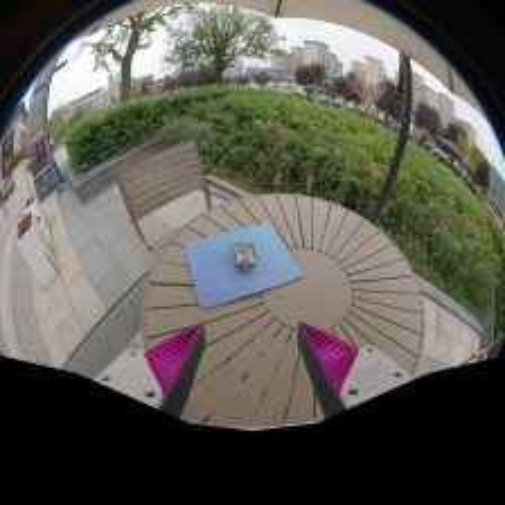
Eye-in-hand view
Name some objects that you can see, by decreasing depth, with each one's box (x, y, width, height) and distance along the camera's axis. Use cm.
1. brown wooden chair: [117, 140, 131, 128]; 85.2 cm
2. small figurine: [234, 241, 23, 30]; 48.9 cm
3. blue mat: [185, 223, 117, 86]; 46.2 cm

